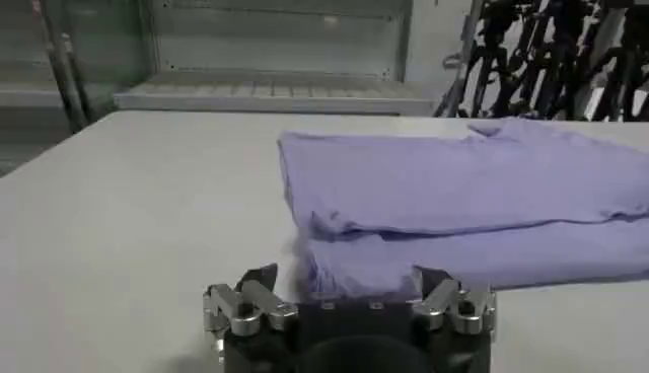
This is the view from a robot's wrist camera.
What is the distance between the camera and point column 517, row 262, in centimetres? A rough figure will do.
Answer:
Around 26 centimetres.
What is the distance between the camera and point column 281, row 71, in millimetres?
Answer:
Around 1264 millimetres.
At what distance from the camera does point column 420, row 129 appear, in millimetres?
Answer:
Point column 420, row 129 sits about 561 millimetres away.
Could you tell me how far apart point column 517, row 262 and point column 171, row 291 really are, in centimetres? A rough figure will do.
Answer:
Roughly 26 centimetres in a straight line.
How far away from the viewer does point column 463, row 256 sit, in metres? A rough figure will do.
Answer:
It's 0.27 metres away.
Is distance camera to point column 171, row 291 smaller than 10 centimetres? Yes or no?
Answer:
no
